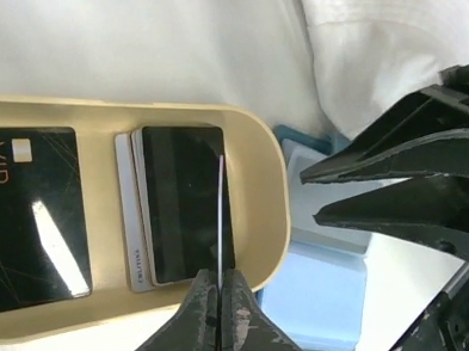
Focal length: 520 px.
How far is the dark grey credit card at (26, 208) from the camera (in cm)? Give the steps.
Physical size ≈ 8.3 cm
Opposite edges: (16, 128), (38, 304)
Size in pixels = sqrt((38 - 16)^2 + (304 - 128)^2) = 177 px
Distance from the camera = focal length * physical size / size in pixels = 520 * 8.3 / 177 = 24.4 cm
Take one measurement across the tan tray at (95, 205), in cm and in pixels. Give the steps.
Physical size ≈ 10.9 cm
Opposite edges: (87, 101), (105, 320)
Size in pixels = sqrt((105 - 87)^2 + (320 - 101)^2) = 220 px
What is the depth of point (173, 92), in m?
0.304
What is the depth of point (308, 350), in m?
0.352
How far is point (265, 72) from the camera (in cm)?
34.5
